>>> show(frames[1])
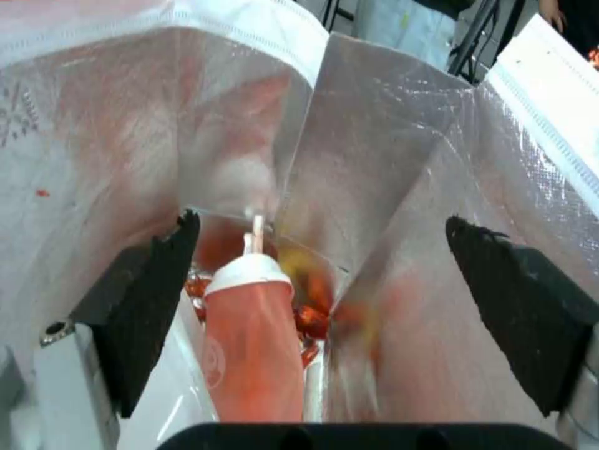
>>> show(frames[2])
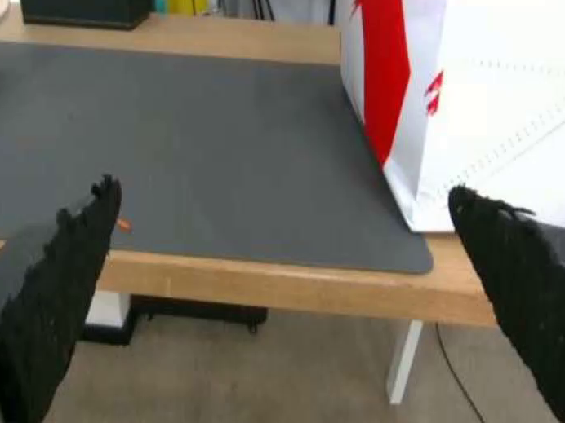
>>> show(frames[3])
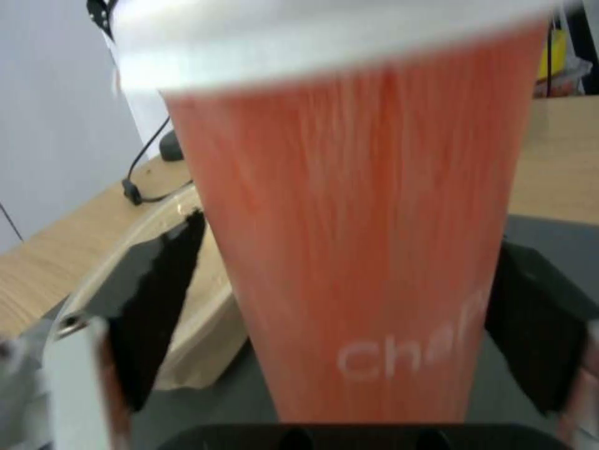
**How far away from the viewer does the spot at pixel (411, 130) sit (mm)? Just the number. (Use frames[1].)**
221

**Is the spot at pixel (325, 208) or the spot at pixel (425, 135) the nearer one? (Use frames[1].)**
spot at pixel (425, 135)

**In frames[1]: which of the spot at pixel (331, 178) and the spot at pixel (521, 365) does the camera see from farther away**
spot at pixel (331, 178)

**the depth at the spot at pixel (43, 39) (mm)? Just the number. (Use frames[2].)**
614

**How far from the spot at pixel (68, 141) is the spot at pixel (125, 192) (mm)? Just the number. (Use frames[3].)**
570

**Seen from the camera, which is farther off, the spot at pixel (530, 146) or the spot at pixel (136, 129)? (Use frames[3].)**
spot at pixel (136, 129)

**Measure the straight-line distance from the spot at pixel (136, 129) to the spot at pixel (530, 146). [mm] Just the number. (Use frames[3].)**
1126

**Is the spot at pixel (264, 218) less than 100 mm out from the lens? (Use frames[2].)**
no

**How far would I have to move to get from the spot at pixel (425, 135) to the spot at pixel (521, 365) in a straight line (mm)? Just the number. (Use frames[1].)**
158

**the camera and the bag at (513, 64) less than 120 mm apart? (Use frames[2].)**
no

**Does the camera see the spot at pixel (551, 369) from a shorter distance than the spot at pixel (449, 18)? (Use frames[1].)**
yes

